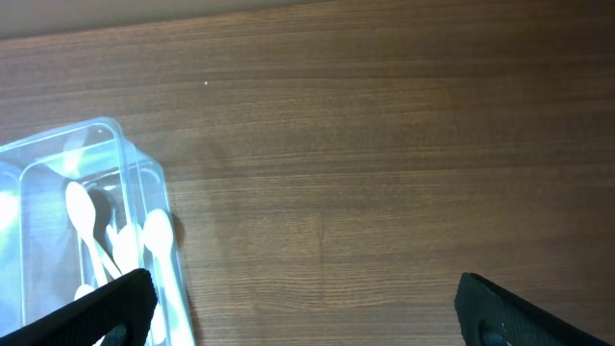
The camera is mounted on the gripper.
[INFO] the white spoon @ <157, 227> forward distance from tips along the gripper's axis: 21.6cm
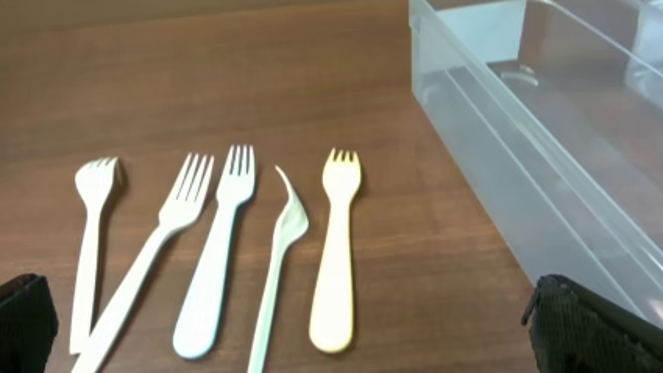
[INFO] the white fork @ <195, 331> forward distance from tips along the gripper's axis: 11.9cm
